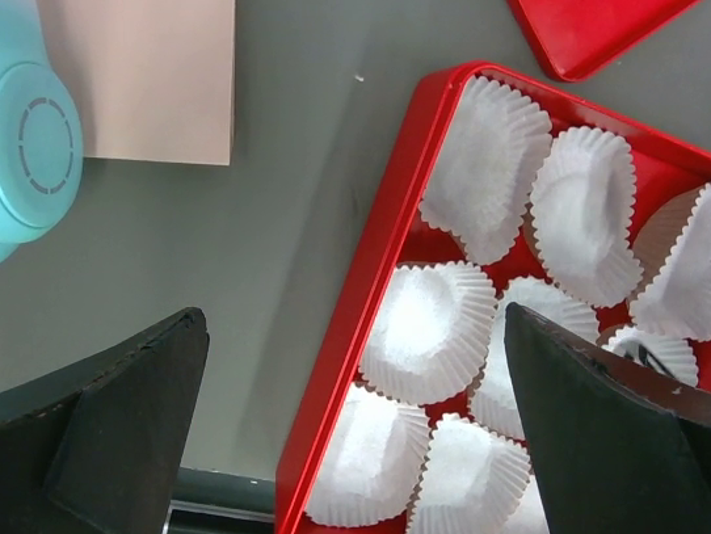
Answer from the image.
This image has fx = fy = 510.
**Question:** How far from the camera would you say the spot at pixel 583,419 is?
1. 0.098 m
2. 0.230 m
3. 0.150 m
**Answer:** 1. 0.098 m

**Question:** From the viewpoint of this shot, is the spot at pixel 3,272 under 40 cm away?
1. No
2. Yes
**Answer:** 2. Yes

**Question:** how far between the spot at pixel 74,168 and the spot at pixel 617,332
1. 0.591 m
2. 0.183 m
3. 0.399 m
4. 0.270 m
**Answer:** 4. 0.270 m

